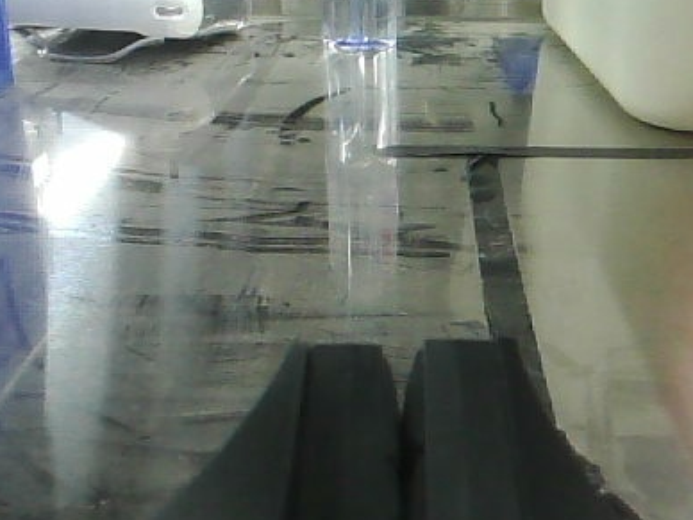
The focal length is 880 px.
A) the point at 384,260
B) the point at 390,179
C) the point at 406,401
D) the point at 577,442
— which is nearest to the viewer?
the point at 406,401

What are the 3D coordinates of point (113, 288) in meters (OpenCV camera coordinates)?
(-0.083, 0.010, 0.327)

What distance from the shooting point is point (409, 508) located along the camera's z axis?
0.273ft

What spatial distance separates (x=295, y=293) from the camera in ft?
1.062

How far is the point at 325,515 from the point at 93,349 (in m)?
0.221

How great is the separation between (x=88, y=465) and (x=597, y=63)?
0.405 m

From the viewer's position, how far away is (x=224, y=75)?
0.591 meters

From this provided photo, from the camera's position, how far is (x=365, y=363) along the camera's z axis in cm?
10.4

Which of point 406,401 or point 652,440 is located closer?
point 406,401

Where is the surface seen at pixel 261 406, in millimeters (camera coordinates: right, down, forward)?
(-9, 15, 97)

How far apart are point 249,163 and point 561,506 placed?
1.237 ft

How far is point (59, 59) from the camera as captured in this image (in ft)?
2.027

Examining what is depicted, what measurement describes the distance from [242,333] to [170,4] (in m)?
0.376

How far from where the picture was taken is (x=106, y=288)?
12.86 inches

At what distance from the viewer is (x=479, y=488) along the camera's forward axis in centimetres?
8.2

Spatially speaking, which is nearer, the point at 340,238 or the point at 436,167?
the point at 340,238

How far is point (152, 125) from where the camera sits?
1.621 ft

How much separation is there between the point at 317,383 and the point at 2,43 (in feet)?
1.664

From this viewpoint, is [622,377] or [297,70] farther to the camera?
[297,70]

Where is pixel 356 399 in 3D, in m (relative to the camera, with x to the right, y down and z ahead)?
(0.001, 0.015, 0.099)

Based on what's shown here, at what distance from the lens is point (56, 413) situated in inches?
10.26

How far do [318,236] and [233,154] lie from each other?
10.8 centimetres

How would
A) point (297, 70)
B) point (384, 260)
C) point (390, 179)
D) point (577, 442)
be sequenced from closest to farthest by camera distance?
point (577, 442) → point (384, 260) → point (390, 179) → point (297, 70)
